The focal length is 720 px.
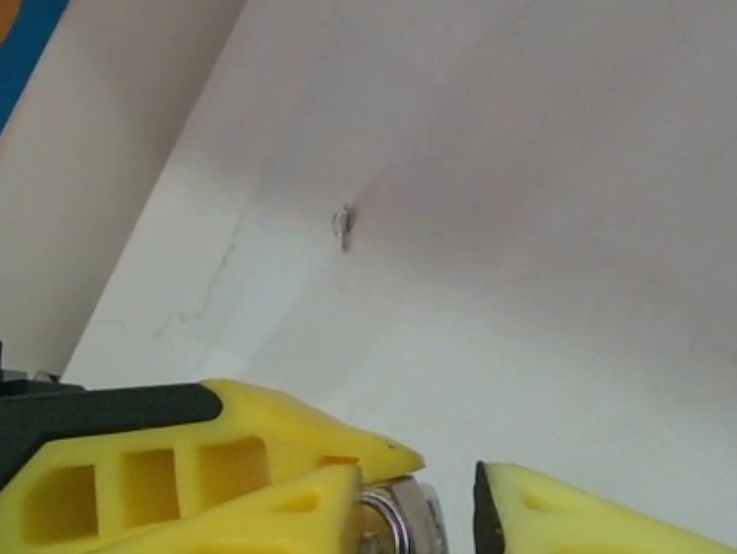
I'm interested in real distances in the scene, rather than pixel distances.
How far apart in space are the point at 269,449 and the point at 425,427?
223 mm

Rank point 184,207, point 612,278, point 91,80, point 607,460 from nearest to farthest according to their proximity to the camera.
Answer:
1. point 607,460
2. point 612,278
3. point 184,207
4. point 91,80

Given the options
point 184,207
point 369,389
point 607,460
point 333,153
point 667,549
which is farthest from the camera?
point 184,207

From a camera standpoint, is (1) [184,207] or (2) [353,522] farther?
(1) [184,207]

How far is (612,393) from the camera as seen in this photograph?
0.263 m

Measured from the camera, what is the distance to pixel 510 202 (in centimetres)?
33.6

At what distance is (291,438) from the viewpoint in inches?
4.45

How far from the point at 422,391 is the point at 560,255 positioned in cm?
9.1

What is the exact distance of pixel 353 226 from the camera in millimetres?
424

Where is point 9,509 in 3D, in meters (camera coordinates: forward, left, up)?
(0.104, 0.050, -0.033)

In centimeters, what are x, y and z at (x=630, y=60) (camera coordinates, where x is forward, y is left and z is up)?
(30.9, -11.8, 9.7)

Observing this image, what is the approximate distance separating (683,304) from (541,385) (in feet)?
0.215

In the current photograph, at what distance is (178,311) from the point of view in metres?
0.553

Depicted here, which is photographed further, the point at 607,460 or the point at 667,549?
the point at 607,460

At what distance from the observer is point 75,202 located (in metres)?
0.700

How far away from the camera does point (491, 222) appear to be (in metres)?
0.340

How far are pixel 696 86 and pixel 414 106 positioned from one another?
17.7 centimetres

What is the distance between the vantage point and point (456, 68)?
0.403 m

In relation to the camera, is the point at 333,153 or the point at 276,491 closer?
the point at 276,491

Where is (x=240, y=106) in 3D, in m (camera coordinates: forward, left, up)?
(0.609, 0.108, 0.146)

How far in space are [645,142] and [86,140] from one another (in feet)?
1.838

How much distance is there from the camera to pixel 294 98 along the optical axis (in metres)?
0.538

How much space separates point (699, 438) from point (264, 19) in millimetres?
539
